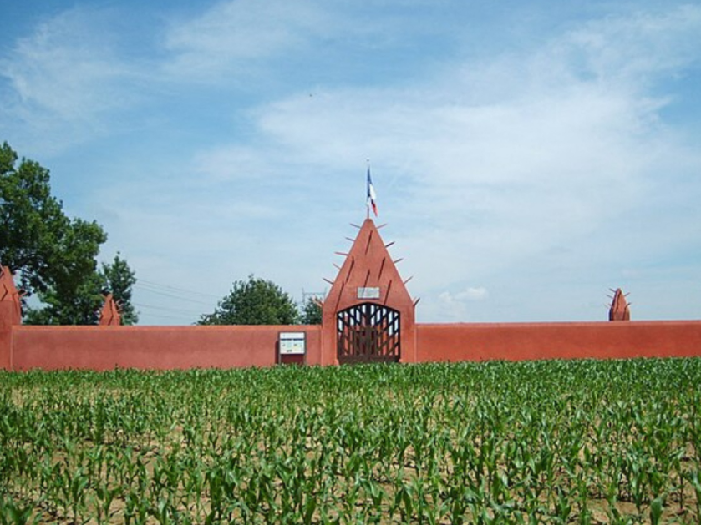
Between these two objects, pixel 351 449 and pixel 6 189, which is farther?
pixel 6 189

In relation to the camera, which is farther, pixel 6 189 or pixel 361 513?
pixel 6 189

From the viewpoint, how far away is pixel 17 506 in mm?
6495

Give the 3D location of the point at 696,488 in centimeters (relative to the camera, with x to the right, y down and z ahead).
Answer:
(306, 200, 642)

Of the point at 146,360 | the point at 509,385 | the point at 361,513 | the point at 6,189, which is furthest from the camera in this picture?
the point at 6,189

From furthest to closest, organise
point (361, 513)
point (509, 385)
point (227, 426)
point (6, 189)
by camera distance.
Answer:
point (6, 189)
point (509, 385)
point (227, 426)
point (361, 513)

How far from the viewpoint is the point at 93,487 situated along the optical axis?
287 inches

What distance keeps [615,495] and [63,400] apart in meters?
10.6

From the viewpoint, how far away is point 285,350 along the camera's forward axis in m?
23.8

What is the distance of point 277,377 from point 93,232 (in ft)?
71.3

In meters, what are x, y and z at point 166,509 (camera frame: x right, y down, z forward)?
(-1.59, 2.14, 6.41)

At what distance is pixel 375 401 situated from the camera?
1288 cm

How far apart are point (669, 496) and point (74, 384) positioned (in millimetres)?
14986

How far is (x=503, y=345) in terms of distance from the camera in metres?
25.1

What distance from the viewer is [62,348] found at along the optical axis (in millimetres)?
24357

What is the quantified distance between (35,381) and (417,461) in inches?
552

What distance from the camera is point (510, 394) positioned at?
523 inches

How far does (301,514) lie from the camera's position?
637 cm

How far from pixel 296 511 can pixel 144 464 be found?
1.78m

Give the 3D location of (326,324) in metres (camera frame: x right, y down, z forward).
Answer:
(-0.79, 2.03, 24.19)

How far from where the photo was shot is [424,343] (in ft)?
80.7

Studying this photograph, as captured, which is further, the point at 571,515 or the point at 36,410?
the point at 36,410

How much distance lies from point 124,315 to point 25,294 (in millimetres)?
26360
